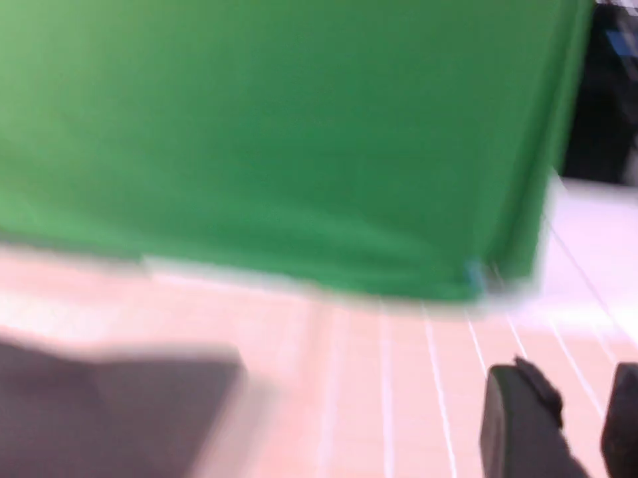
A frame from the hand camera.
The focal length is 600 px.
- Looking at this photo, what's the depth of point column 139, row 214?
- 630 millimetres
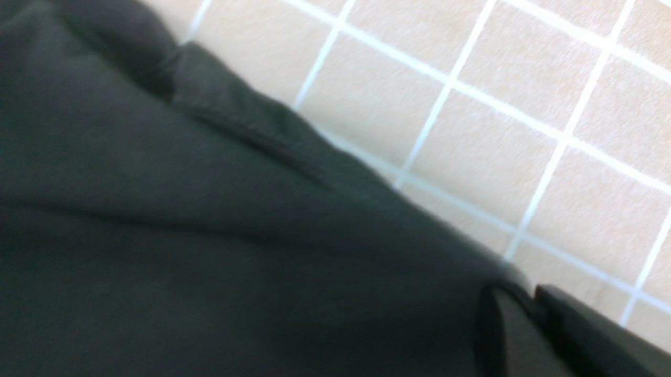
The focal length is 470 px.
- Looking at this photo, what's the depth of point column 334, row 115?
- 179 millimetres
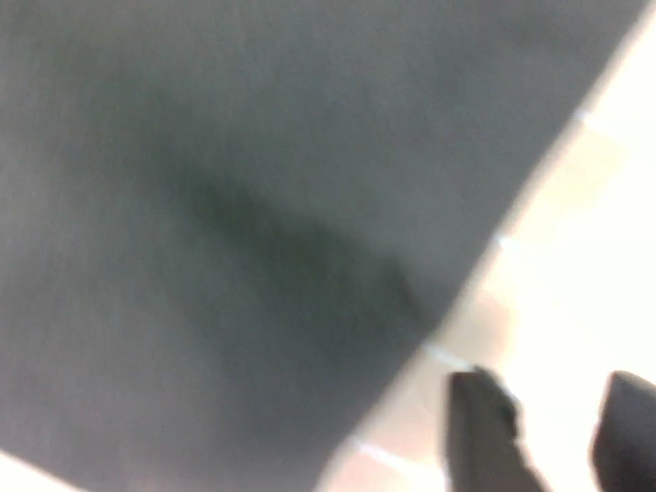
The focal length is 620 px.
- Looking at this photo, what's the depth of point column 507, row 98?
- 156 millimetres
